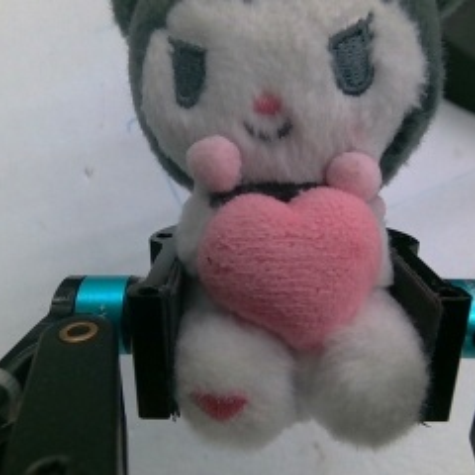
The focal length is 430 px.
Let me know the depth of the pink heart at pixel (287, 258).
5.8 centimeters
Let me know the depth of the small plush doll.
5.9 centimeters
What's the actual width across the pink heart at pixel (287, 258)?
2.4 centimeters
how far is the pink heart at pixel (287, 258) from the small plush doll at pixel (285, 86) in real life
2.4 centimeters
